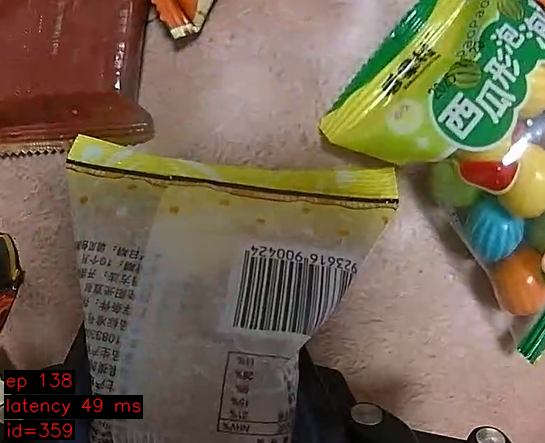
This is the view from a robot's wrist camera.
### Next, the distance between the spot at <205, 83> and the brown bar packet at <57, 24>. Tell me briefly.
About 2.2 inches.

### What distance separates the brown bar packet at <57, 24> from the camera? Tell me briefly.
Looks like 4.6 inches.

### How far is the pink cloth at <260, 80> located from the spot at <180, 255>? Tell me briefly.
2.1 inches

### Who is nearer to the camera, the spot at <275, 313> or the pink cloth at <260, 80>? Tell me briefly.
Pretty sure it's the spot at <275, 313>.

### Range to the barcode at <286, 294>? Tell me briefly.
3.4 inches from the camera.

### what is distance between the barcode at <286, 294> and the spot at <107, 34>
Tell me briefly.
The distance is about 3.7 inches.

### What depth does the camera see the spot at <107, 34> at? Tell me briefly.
The spot at <107, 34> sits about 4.6 inches away.

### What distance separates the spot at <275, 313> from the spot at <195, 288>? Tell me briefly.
Just about 0.7 inches.

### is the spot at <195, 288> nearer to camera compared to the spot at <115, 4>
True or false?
true

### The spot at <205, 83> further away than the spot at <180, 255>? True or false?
true

